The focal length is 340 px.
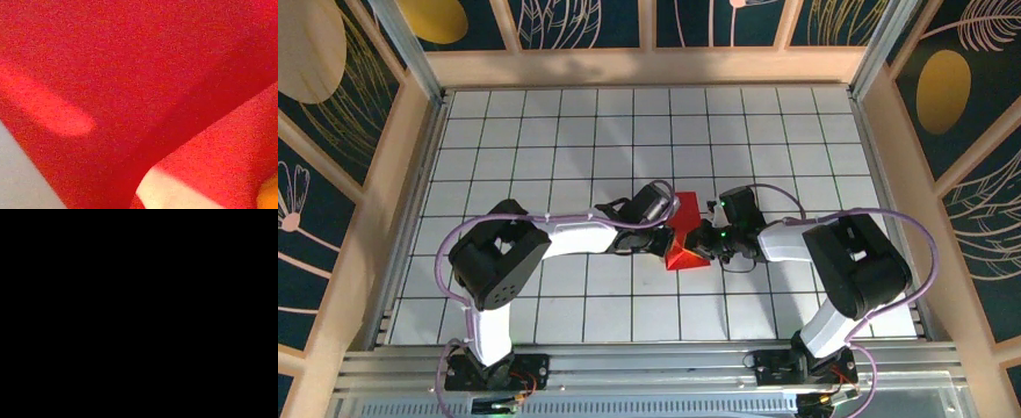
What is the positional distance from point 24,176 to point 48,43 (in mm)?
36

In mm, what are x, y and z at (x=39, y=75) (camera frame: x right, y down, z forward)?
(-27, -8, 91)

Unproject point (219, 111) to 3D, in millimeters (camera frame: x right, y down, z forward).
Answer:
(25, 2, 104)

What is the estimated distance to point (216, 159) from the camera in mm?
102

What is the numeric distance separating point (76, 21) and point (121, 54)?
16mm

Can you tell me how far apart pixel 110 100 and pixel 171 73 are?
0.067 ft

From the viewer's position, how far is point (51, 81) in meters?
0.091

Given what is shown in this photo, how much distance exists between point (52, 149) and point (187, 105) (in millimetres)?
41

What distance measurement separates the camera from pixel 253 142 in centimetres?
10.5

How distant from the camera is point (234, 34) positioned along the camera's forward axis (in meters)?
0.108

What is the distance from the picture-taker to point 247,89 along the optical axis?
0.107 m

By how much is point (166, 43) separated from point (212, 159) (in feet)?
0.123

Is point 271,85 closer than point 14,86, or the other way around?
point 14,86

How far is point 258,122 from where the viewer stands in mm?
106

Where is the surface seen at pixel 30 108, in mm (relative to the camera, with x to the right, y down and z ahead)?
(-29, 1, 89)

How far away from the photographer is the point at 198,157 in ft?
0.329

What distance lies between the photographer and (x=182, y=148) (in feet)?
0.326

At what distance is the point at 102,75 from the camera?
95 millimetres
